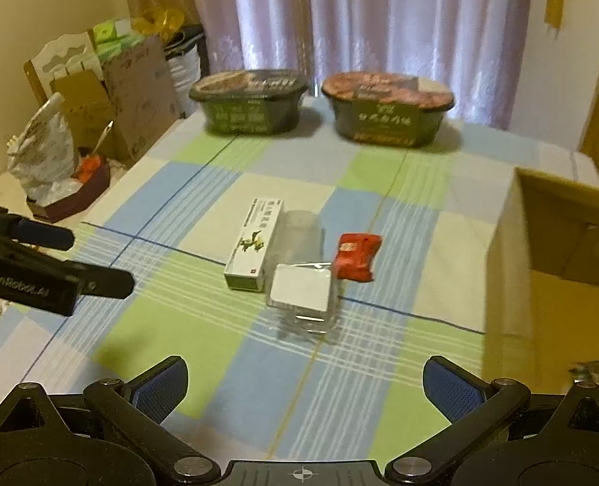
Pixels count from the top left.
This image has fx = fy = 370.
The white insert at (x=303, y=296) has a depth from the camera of 34.3 centimetres.
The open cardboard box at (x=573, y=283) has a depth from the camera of 35.8 centimetres.
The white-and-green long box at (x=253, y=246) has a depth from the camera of 40.3 centimetres.
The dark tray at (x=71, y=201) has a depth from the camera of 94.6 centimetres.
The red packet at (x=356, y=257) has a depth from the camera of 39.4 centimetres.
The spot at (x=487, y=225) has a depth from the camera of 43.9 centimetres.
